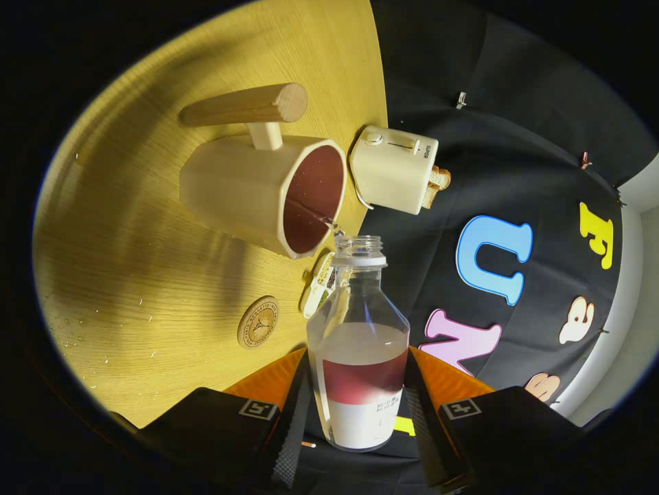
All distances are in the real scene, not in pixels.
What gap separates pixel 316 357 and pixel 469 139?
1108mm

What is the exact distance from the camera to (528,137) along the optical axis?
0.638 metres

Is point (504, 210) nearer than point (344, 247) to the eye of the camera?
No

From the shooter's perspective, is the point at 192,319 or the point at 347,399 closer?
the point at 347,399

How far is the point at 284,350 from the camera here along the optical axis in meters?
0.388

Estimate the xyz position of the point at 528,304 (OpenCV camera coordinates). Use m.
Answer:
(0.727, 0.238, 0.563)

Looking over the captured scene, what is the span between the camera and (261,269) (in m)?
0.282

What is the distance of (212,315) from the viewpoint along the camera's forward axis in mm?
210

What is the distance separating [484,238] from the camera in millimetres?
665

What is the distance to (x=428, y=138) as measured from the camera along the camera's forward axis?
384mm

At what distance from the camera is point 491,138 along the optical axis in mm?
730

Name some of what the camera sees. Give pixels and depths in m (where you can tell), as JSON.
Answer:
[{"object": "cream cup", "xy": [247, 190], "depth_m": 0.105}, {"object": "clear bottle", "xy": [360, 343]}, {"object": "cream toaster", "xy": [395, 168], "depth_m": 0.395}, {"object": "round coaster", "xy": [259, 321], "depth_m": 0.284}]

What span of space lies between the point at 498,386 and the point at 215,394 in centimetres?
98.0

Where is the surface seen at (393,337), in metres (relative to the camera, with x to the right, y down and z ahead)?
(0.031, 0.052, 0.102)

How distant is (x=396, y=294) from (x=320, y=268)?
0.383m

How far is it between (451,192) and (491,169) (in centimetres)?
25.5

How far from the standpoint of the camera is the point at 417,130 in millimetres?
839

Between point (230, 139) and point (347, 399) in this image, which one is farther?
point (230, 139)
